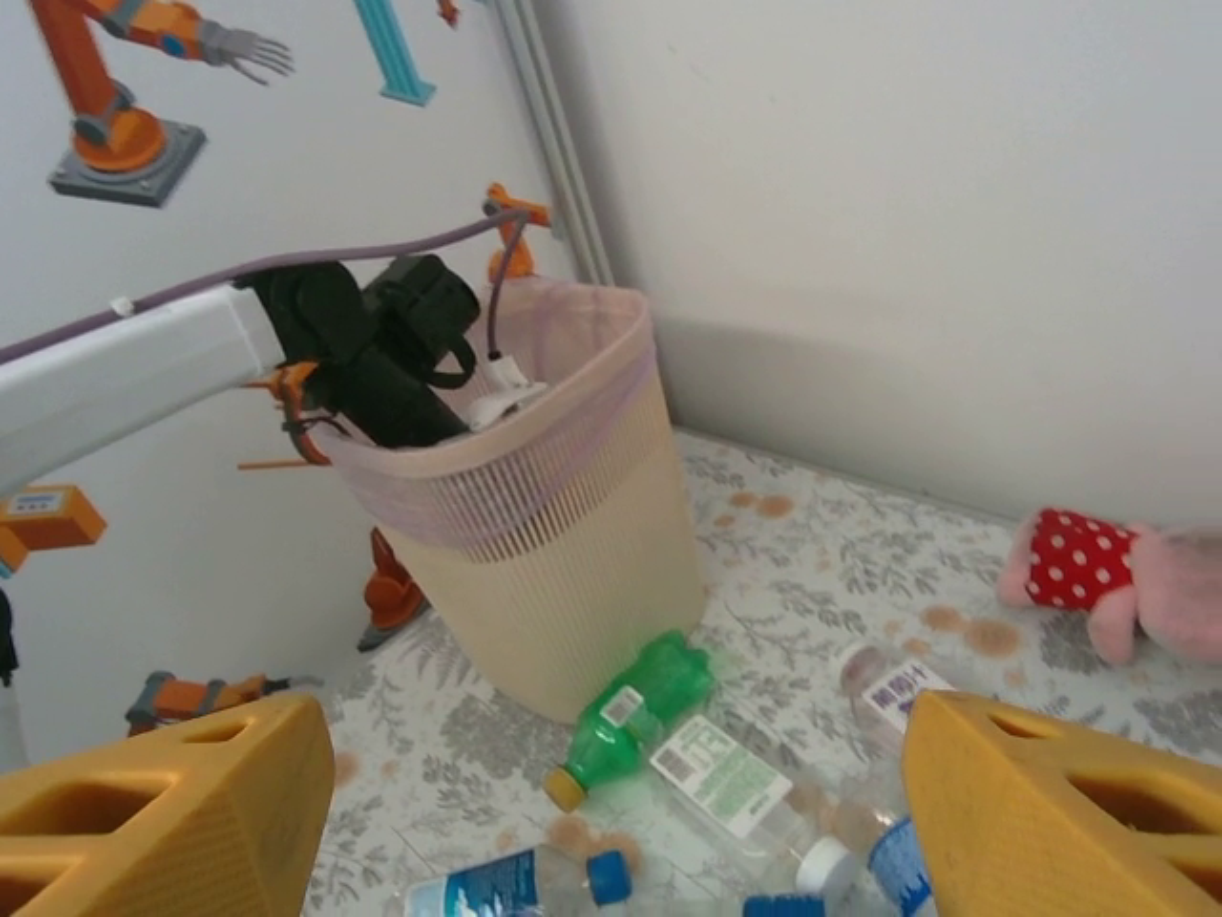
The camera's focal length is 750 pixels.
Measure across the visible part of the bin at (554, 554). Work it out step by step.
Real size: about 24.6 cm
Edge pixels: (423, 591), (665, 405)
Apparent size = sqrt((665 - 423)^2 + (591 - 405)^2) = 305 px
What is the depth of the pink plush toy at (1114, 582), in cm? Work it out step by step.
Real size: about 9.9 cm
Edge pixels: (1104, 658), (1122, 526)
Apparent size = sqrt((1122 - 1104)^2 + (658 - 526)^2) = 133 px
Distance from the camera = focal length * real size / apparent size = 750 * 9.9 / 133 = 55.8 cm
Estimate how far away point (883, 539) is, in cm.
71.9
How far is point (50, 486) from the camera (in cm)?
63.3
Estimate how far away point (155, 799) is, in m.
0.07
